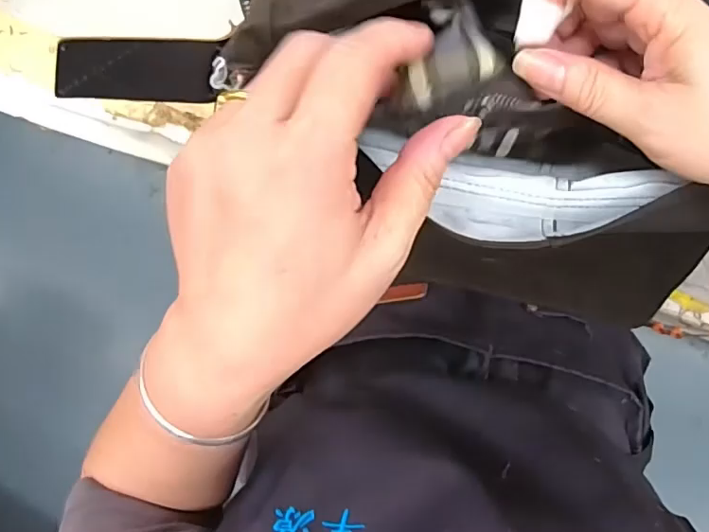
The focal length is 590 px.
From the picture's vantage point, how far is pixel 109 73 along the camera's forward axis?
17.4 centimetres

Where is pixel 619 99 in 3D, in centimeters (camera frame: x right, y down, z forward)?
(9.3, -5.8, 18.6)

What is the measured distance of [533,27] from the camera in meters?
0.20

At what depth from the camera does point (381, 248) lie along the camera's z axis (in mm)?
193

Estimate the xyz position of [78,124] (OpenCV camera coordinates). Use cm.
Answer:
(-20.8, -10.2, 39.3)

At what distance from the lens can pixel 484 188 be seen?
24.6cm

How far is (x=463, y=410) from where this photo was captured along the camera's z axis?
308 mm

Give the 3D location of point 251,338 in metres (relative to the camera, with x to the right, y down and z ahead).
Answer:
(-0.033, 0.023, 0.187)

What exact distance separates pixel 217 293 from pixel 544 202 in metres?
0.15

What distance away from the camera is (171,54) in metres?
0.18

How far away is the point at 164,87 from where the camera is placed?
0.613ft

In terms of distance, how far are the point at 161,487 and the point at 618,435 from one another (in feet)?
0.97

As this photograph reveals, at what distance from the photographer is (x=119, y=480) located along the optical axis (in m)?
0.27

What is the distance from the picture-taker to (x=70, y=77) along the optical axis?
17.1 centimetres
